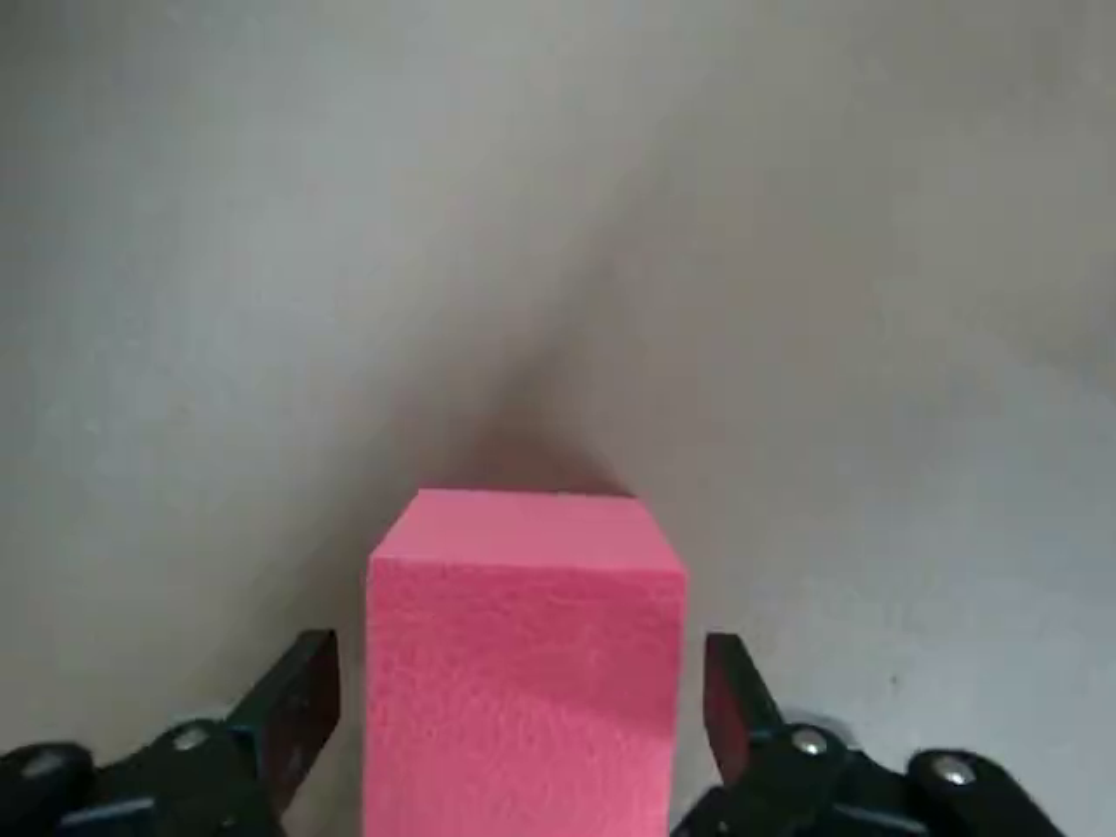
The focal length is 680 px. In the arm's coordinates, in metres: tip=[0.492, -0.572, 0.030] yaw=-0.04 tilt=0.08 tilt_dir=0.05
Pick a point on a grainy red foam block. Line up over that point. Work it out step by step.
Grainy red foam block: at (525, 663)
Going straight down, the gripper lands at: (525, 647)
Offset right in the picture ≈ 0.000 m
Offset up in the picture ≈ 0.016 m, after correcting for the viewing angle (in raw pixels, the point is below the landing spot)
Picture right, in the arm's axes = (cos(yaw), sin(yaw)) = (cos(-0.04), sin(-0.04)) = (0.999, -0.040)
Picture up, in the arm's axes = (-sin(yaw), cos(yaw)) = (0.040, 0.999)
Move = offset right · picture right + offset up · picture up = 0.000 · (0.999, -0.040) + 0.016 · (0.040, 0.999) = (0.001, 0.016) m
Target = tip + move = (0.492, -0.572) + (0.001, 0.016) = (0.493, -0.556) m
Length of the move = √(0.001² + 0.016²) = 0.016 m
Lined up before the move (within 0.02 m)? 0.016 < 0.02, so yes
